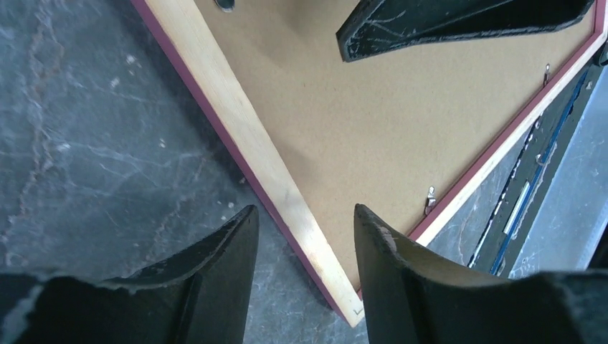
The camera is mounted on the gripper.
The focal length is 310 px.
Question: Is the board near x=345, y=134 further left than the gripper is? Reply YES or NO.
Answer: NO

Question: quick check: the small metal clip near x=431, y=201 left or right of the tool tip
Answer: Right

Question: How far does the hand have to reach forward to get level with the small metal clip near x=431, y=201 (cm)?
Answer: 5.6 centimeters

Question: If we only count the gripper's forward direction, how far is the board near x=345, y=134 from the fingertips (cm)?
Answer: 5.0 centimeters

